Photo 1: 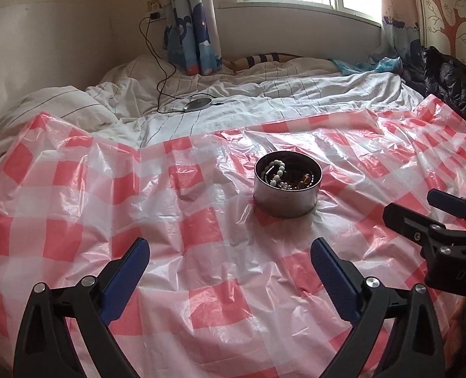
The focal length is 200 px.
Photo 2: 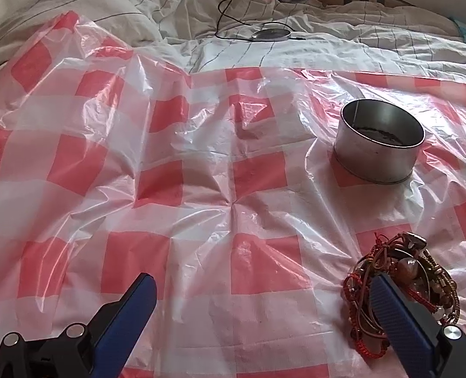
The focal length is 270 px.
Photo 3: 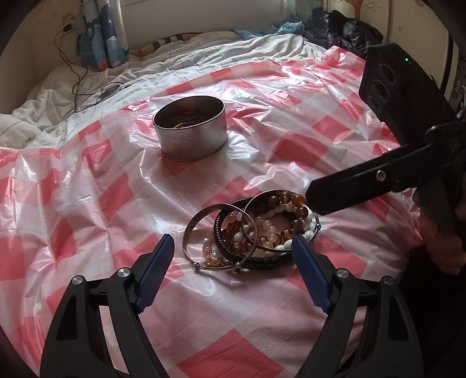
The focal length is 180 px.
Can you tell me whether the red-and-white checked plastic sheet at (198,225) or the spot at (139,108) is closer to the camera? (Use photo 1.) The red-and-white checked plastic sheet at (198,225)
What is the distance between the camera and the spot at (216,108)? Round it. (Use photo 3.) 24 cm
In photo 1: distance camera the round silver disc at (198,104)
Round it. 64 cm
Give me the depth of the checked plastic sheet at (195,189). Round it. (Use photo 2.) 27 cm
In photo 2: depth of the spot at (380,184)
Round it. 24 cm
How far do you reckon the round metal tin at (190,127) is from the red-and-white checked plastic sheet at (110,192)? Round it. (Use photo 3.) 13 cm
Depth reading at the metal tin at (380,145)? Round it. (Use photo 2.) 22 cm
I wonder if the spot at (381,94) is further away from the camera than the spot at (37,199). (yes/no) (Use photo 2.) Yes
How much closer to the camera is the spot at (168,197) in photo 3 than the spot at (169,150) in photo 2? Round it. 11 cm
